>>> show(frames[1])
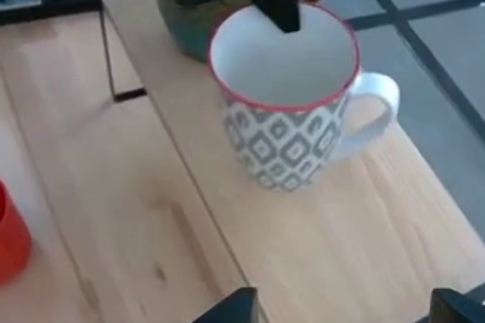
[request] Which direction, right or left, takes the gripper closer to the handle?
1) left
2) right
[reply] 2) right
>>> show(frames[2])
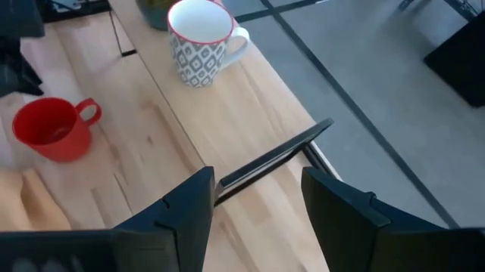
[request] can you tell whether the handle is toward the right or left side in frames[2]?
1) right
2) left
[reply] 2) left
